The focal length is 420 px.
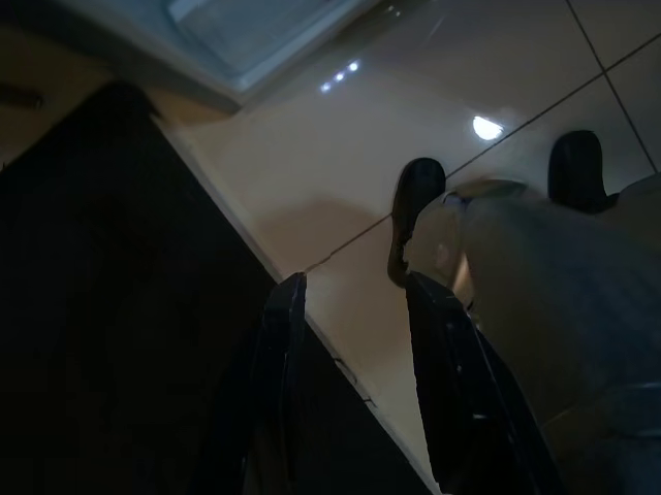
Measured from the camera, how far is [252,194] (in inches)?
24.54

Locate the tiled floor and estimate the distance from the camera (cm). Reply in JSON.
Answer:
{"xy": [340, 186], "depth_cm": 61.6}

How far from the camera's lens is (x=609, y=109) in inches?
22.37

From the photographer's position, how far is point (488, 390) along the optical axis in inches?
2.82

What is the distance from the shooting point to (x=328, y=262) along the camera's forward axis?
0.65 meters

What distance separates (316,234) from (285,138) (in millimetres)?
146

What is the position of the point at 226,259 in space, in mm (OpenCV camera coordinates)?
(-165, 20, 649)

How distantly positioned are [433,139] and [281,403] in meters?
0.57

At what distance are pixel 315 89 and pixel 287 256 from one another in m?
0.24

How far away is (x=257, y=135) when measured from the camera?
600 mm

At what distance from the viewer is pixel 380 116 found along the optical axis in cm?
58.7

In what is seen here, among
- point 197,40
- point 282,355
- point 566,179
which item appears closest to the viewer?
point 282,355

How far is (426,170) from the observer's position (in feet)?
1.91

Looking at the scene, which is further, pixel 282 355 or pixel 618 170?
pixel 618 170

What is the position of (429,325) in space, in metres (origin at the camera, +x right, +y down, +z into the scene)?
(0.020, 0.017, 0.090)

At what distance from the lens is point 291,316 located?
0.287ft

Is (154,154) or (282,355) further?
(154,154)

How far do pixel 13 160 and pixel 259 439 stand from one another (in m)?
0.75
